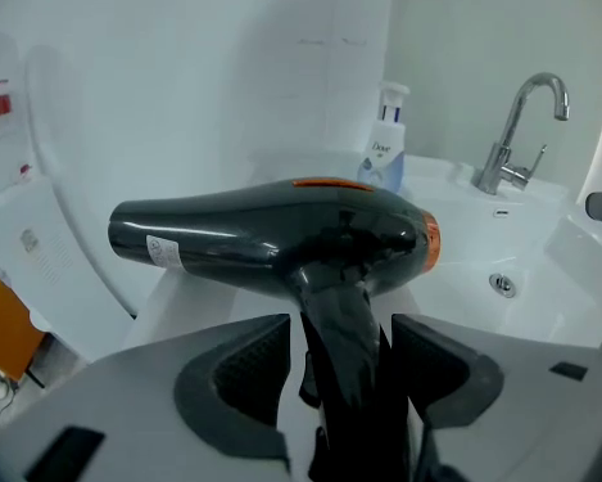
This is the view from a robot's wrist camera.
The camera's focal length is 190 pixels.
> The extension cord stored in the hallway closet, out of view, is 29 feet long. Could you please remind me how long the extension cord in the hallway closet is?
29 feet
> Tell me the distance from the viewpoint to the surface at (487, 138). Use millimetres. Roughly is fine.
382
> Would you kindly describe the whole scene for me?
A gripper is holding a dark, glossy hair dryer with orange accents in front of a white wall. Behind it are a white sink with a chrome faucet and a pump bottle. Part of an orange object and the floor can be seen at the lower left.
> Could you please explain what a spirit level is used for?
A spirit level is used to check whether a surface is perfectly horizontal or vertical.
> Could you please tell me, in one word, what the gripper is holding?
Hairdryer
> Report the depth value at the hair dryer at (276, 235). Use millimetres. Roughly is fine.
104
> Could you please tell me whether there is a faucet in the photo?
Yes, there is a shiny metal faucet at the sink.
